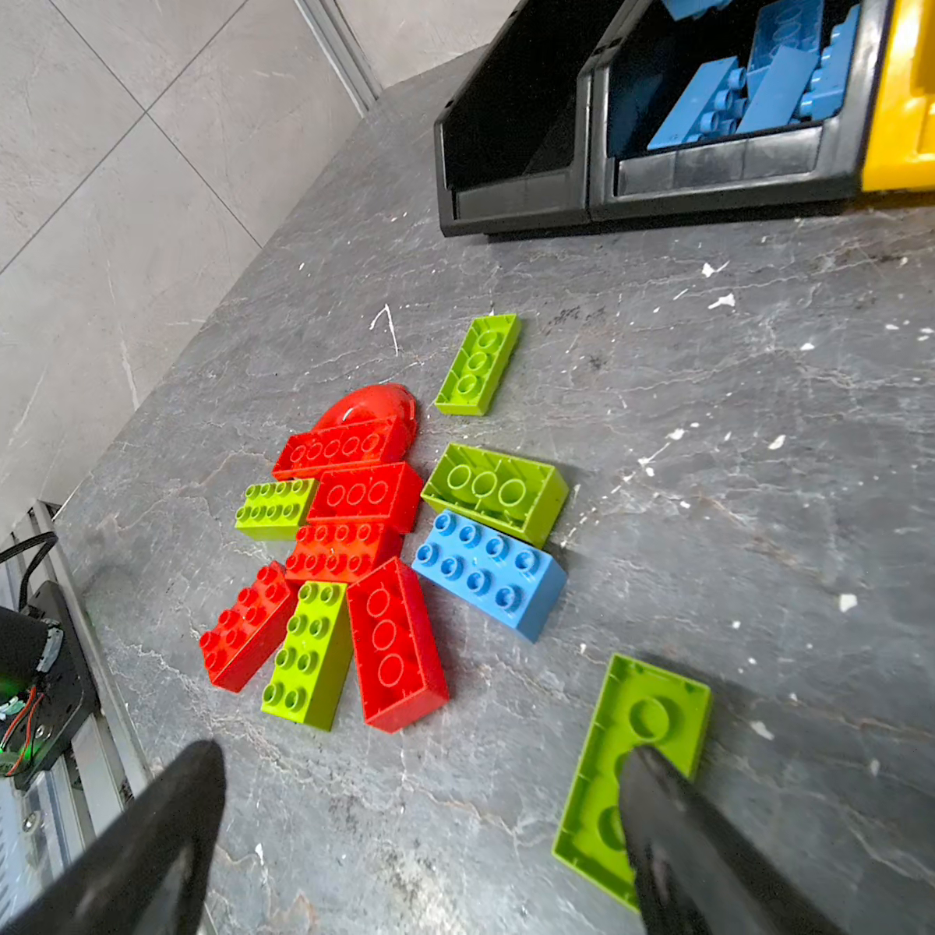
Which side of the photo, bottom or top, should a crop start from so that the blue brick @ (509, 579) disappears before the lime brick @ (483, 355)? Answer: Bottom
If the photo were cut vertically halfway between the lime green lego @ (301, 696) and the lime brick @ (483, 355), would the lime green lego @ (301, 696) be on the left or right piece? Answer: Left
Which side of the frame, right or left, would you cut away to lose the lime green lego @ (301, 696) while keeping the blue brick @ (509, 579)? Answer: Left
